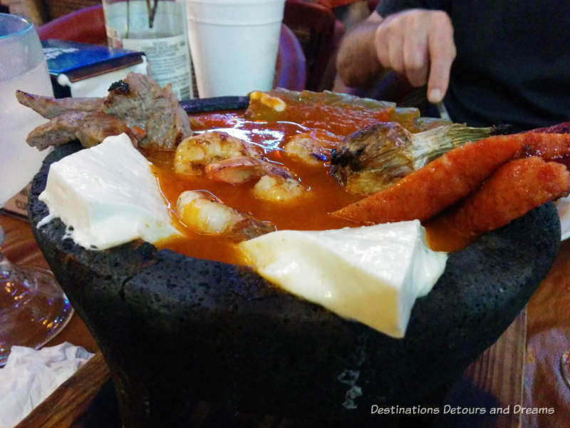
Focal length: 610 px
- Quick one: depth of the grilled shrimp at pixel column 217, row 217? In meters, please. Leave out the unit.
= 0.264
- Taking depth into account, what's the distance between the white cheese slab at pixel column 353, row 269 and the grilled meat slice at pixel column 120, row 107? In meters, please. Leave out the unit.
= 0.170
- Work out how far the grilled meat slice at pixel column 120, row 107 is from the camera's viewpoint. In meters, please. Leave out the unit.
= 0.324
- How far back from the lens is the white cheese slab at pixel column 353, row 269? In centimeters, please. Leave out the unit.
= 21.9
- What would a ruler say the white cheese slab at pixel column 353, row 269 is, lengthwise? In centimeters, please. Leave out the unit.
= 7.1
